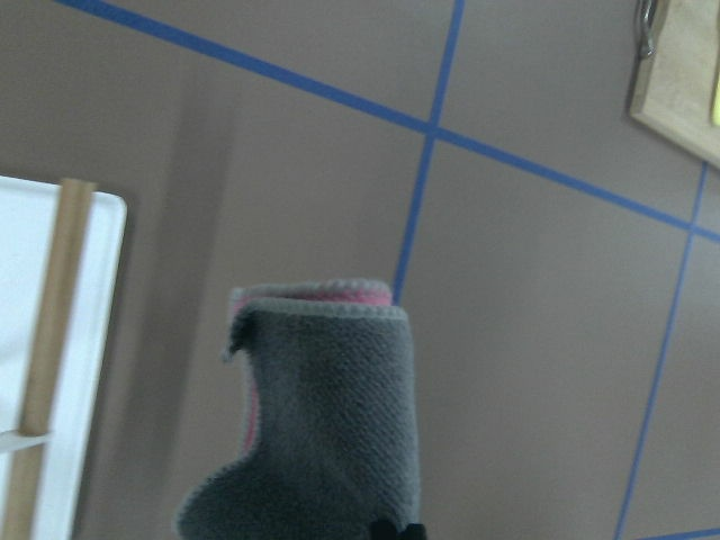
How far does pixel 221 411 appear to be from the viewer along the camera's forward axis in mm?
384

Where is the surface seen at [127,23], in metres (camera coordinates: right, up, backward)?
(-0.146, 0.157, -0.328)

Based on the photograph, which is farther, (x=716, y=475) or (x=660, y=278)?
(x=716, y=475)

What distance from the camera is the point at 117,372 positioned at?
347 millimetres

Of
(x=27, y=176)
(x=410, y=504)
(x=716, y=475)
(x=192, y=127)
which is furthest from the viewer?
(x=716, y=475)

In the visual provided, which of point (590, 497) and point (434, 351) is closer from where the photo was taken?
point (434, 351)

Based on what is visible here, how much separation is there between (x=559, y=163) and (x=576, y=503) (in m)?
0.378

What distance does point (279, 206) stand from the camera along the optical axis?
0.388 meters

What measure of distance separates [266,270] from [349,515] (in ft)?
0.830

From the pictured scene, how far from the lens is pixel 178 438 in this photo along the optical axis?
37.1 cm

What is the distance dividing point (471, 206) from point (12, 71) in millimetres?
352

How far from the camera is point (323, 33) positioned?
1.275 ft

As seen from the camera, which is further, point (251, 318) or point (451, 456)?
point (451, 456)

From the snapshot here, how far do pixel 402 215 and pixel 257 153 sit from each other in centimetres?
13.2

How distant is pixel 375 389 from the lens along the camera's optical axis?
162 millimetres

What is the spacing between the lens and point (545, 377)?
54.1 cm

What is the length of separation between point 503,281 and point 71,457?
0.378m

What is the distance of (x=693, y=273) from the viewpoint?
0.646 meters

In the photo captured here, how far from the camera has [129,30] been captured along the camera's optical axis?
32.9cm

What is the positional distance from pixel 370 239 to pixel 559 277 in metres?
0.226

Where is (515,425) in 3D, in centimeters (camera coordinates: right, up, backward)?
(15.7, -15.5, -52.9)

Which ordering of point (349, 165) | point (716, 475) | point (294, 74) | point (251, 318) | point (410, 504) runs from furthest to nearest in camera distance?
1. point (716, 475)
2. point (349, 165)
3. point (294, 74)
4. point (251, 318)
5. point (410, 504)

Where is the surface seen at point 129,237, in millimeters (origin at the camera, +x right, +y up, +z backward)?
(-151, 23, -342)
